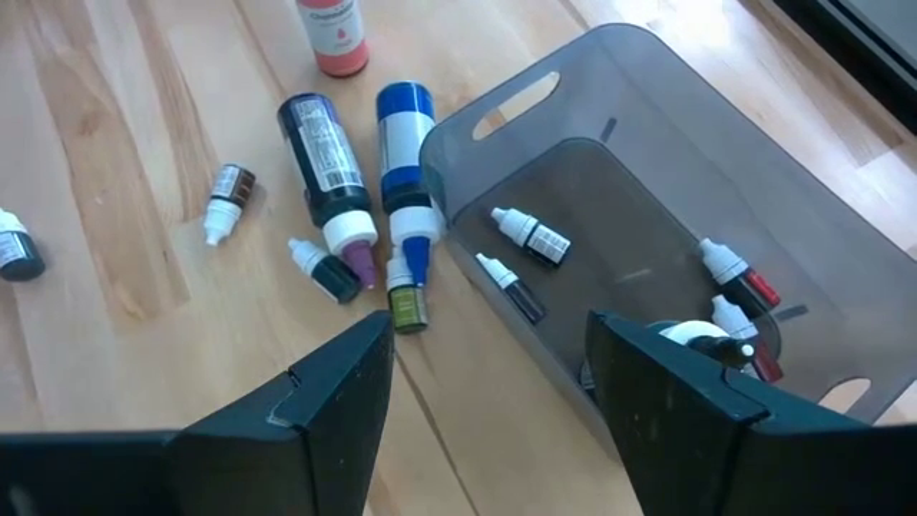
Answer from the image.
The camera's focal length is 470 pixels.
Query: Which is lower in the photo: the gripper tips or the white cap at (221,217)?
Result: The gripper tips are lower in the photo.
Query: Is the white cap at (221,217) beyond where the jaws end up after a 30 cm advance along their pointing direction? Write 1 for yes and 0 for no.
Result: 0
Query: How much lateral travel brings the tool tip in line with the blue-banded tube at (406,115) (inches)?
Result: 1.6 in to the left, roughly.
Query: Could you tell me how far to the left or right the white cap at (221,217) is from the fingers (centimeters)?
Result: Probably 14.7 cm to the left.
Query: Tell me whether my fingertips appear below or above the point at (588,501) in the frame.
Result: The fingertips appear above the point at (588,501) in the frame.
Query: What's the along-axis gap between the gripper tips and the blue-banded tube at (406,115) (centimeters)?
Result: About 18.3 cm.
